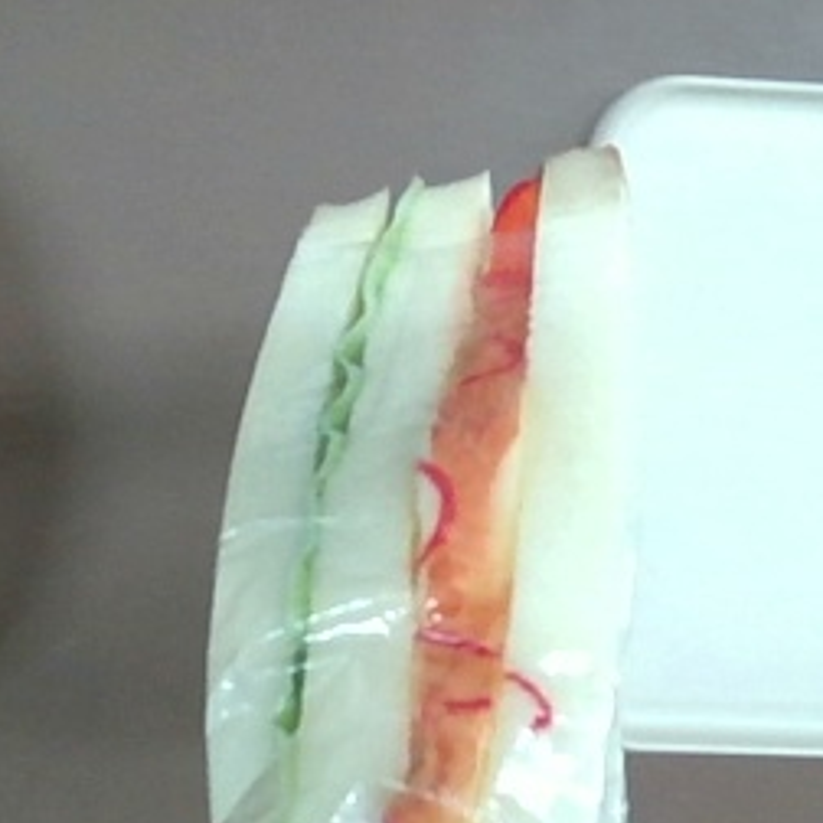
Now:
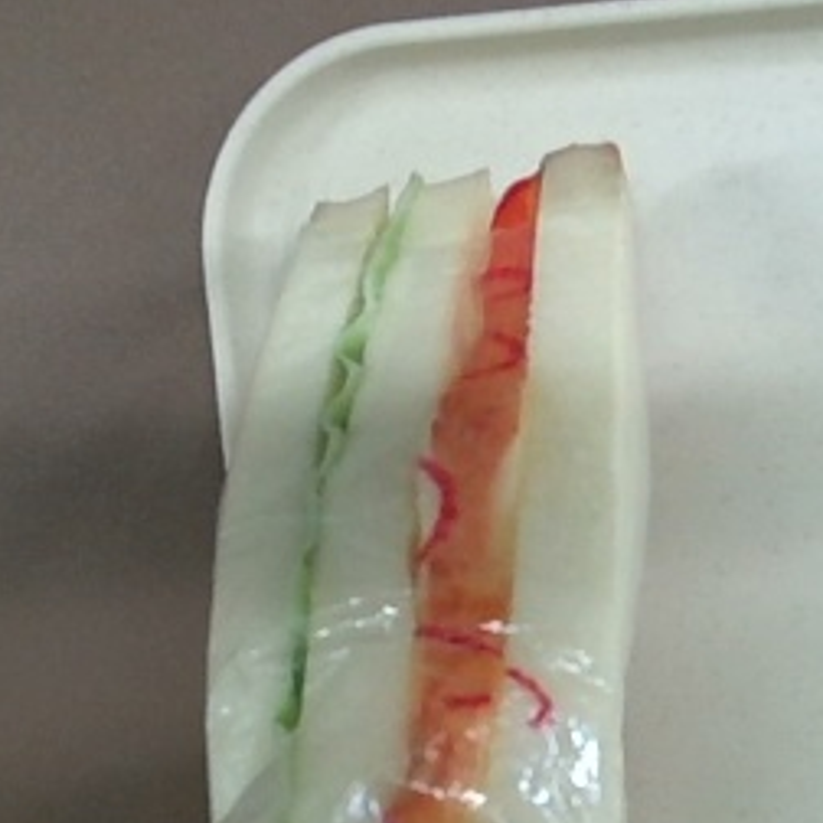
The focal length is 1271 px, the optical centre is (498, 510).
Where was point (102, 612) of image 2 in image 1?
hidden
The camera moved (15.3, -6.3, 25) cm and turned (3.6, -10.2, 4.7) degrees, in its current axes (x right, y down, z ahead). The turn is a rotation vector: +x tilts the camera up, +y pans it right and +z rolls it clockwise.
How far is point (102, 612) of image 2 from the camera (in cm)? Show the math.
Same point in image 1: hidden, so can't triangulate
Estimated depth ≈ 23.7 cm
